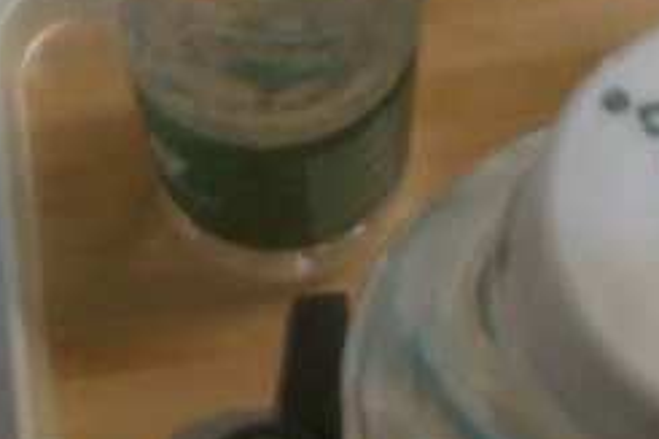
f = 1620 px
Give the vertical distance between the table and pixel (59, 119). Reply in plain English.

Its height is 0.000 m.

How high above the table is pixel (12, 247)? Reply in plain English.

It's 0.017 m up.

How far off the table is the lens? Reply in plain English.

It's 0.380 m up.

